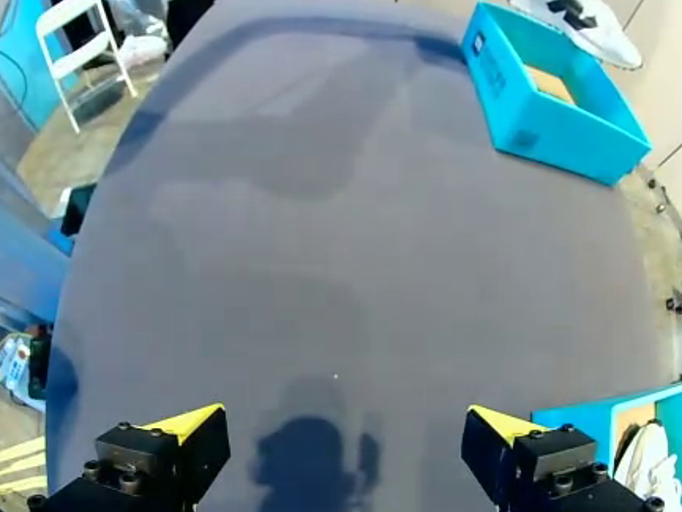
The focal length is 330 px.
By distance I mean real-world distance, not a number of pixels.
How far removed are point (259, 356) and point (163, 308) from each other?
13.5 centimetres

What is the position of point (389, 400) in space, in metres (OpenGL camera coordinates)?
(0.052, -0.155, -0.332)

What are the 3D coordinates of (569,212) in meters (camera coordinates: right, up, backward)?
(0.381, 0.083, -0.462)

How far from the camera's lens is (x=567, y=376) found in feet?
1.15

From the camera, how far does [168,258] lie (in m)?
0.38

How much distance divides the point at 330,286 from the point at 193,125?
35.5 centimetres

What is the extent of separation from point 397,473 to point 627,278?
50.5 cm

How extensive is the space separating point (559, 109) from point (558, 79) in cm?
43.4

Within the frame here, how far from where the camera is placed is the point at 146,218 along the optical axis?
40.5 centimetres

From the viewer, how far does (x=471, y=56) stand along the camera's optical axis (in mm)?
584

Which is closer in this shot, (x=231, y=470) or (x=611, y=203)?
(x=231, y=470)

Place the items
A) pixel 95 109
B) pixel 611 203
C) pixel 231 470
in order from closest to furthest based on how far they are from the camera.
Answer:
pixel 231 470 → pixel 611 203 → pixel 95 109

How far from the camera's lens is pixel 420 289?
15.23 inches

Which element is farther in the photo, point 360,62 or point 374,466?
point 360,62

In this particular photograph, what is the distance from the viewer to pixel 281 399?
32.6 centimetres

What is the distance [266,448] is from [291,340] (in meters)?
0.12

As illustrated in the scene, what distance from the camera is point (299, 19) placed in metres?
0.65

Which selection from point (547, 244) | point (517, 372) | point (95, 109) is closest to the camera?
point (517, 372)

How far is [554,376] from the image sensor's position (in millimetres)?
350

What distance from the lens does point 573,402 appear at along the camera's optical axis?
0.34m

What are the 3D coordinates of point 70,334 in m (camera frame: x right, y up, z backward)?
(-0.367, -0.093, -0.329)

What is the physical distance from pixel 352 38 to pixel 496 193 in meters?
0.46

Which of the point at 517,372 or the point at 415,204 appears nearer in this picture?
the point at 517,372
